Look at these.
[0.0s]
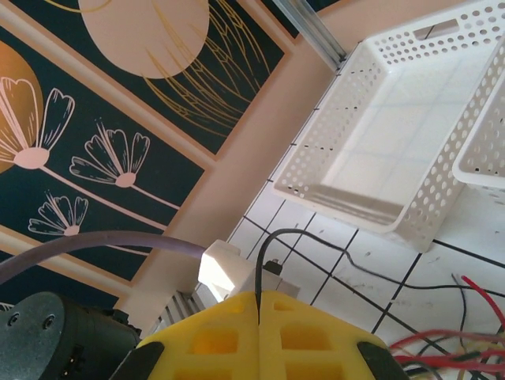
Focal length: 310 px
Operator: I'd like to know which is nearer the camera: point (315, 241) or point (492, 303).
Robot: point (492, 303)
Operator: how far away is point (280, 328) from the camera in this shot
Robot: 69 millimeters
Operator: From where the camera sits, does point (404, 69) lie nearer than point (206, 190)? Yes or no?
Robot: yes
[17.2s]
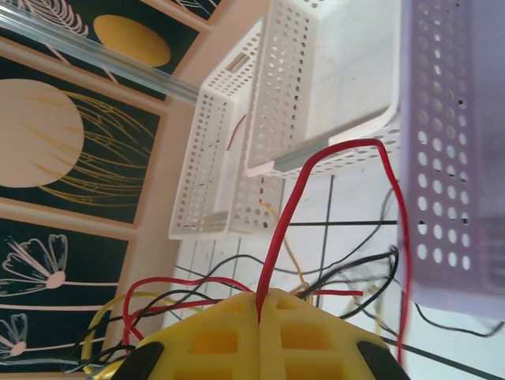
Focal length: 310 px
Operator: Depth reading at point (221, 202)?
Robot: 617 millimeters
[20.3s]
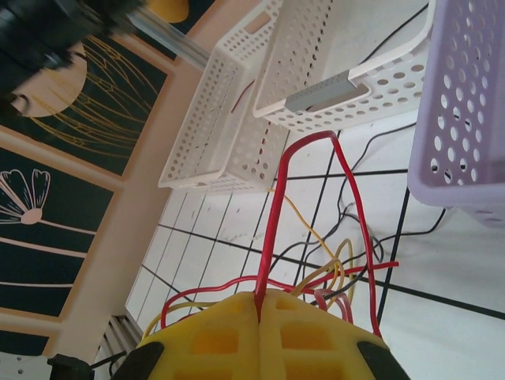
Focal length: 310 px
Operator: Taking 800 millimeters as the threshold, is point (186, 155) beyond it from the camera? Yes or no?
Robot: no
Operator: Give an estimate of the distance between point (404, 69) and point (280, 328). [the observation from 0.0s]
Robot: 605 millimeters
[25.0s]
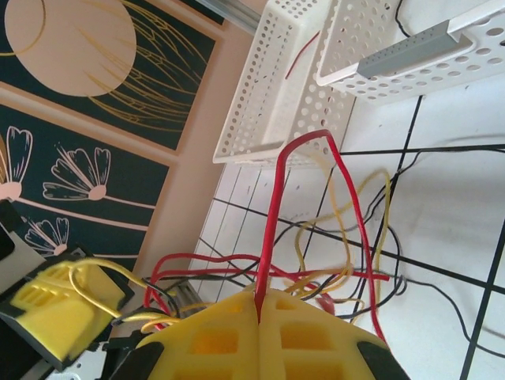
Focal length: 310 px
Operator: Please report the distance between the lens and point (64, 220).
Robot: 693 millimeters
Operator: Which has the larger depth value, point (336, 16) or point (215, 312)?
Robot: point (336, 16)
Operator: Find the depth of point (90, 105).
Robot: 700 millimeters
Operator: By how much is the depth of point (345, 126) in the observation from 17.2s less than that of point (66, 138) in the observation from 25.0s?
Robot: 320 millimeters
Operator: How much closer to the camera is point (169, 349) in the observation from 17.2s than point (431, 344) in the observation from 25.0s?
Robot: 162 millimeters
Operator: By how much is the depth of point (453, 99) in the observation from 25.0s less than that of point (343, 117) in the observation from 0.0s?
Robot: 296 millimeters
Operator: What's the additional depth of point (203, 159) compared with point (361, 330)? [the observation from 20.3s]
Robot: 562 millimeters
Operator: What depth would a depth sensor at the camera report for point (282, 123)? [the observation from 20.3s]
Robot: 378 millimeters
